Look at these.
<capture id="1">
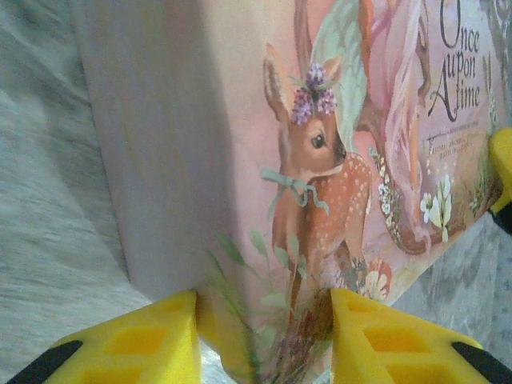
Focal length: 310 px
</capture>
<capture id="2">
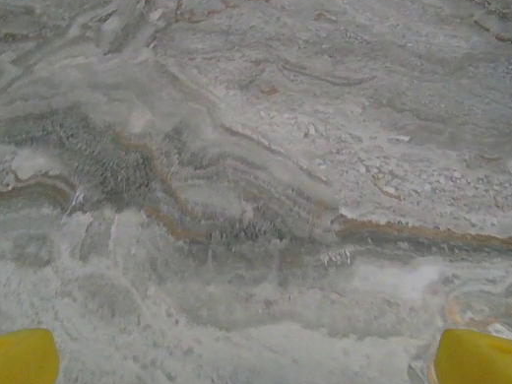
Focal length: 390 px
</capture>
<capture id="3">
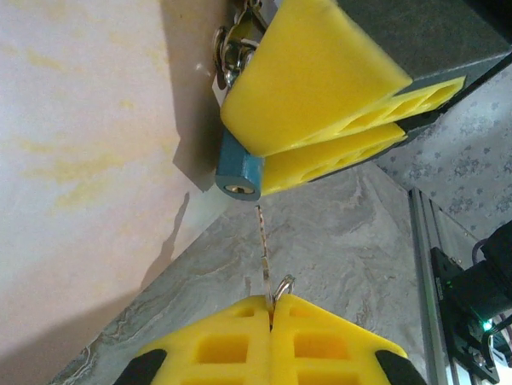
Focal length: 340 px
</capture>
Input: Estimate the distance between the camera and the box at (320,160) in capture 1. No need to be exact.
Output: roughly 3 inches
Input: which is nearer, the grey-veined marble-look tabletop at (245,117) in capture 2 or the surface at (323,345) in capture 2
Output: the surface at (323,345) in capture 2
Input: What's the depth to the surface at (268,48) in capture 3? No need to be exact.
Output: roughly 3 inches
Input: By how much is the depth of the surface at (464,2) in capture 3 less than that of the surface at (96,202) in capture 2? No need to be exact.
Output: 3 inches
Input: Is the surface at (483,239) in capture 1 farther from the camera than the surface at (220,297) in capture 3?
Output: yes
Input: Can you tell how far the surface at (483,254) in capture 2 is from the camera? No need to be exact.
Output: roughly 6 inches
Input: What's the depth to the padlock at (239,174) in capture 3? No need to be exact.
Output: roughly 3 inches
